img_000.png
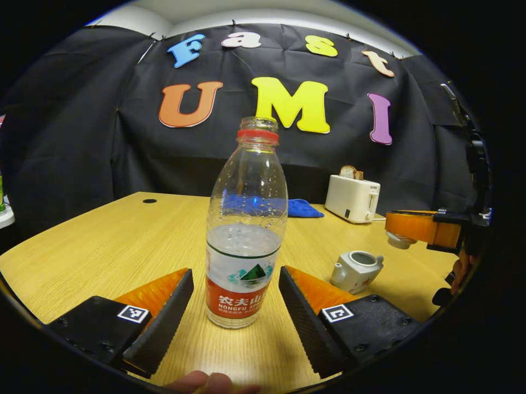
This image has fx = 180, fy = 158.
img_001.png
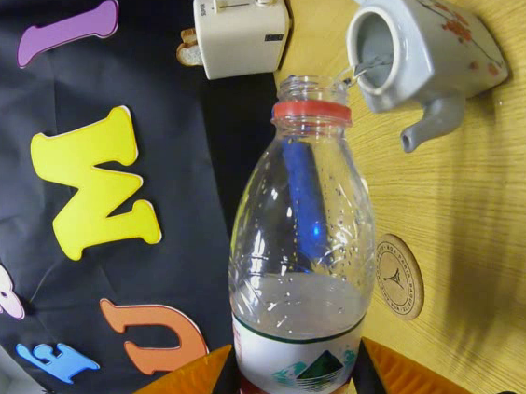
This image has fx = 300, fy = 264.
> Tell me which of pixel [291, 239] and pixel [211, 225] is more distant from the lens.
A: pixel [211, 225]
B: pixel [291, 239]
A
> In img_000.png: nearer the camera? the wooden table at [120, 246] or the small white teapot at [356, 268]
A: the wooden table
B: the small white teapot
B
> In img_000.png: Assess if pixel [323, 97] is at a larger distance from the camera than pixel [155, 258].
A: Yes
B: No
A
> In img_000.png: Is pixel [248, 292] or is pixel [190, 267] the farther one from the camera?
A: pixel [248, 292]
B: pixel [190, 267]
B
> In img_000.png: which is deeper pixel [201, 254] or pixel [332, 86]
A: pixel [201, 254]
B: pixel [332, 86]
B
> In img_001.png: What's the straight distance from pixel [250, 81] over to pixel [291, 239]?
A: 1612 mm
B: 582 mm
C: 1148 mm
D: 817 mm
B
